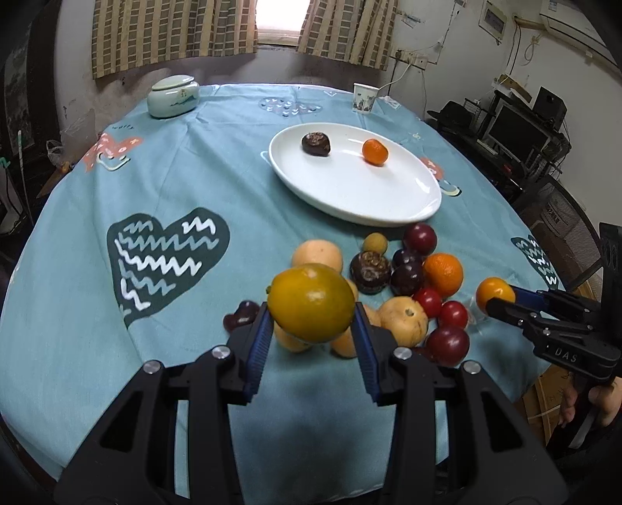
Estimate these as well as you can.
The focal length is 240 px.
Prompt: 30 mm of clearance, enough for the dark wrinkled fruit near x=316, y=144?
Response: no

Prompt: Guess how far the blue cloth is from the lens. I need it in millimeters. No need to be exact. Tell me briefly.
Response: The camera is 284 mm from the blue cloth.

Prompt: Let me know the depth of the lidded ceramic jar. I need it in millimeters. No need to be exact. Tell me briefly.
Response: Its depth is about 387 mm.

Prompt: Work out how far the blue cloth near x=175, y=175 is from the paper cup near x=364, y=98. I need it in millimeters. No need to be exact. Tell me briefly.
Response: Approximately 524 mm.

